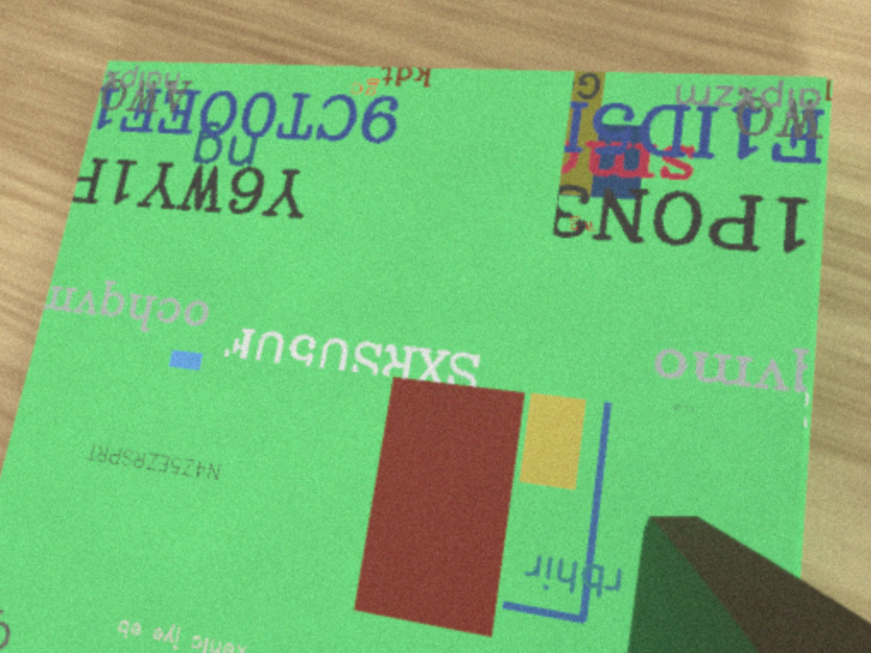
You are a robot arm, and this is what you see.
- hand move to the spot at <835, 24> (millimeters): right: 116 / up: 16 / forward: 151
- the book at <407, 359> depth (from camera) (millimeters): 213
- the book at <407, 359> lateral position vs fingertips (millimeters): right: 30
